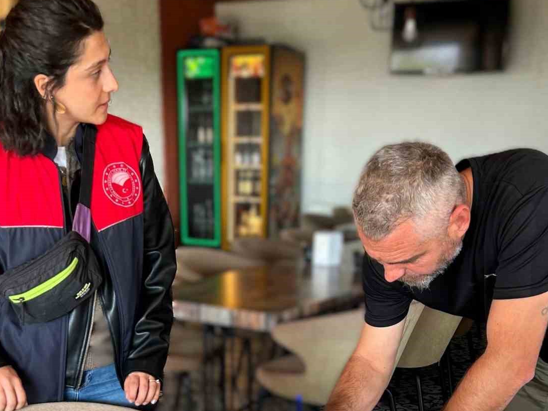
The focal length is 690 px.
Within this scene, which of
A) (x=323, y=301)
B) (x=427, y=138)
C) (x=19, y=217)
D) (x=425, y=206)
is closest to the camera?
(x=425, y=206)

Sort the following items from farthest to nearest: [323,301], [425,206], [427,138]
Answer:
[427,138] → [323,301] → [425,206]

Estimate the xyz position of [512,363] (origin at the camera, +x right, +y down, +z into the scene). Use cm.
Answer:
(46, 31, 135)

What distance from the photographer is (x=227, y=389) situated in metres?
4.46

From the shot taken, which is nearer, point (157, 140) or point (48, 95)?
point (48, 95)

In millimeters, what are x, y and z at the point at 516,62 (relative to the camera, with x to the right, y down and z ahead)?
(2489, -1469, 7240)

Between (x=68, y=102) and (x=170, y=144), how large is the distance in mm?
6782

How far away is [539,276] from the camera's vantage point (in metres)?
1.33

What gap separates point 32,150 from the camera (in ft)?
5.31

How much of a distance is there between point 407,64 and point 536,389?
586 centimetres

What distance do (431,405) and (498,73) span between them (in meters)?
6.07

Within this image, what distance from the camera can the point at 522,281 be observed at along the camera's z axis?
4.38 ft

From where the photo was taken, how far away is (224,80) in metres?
8.02

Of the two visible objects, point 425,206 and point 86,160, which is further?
point 86,160

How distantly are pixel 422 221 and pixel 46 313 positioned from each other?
878 millimetres

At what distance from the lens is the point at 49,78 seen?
5.21 feet

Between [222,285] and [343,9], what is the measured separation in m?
5.30

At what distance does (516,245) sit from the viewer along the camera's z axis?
1.35m

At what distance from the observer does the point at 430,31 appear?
6.97m

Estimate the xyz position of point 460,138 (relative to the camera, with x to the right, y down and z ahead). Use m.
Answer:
(2.02, -0.72, 7.60)

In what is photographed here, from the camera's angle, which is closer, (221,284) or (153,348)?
(153,348)

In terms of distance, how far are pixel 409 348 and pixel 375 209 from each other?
66cm

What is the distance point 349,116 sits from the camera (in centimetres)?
817
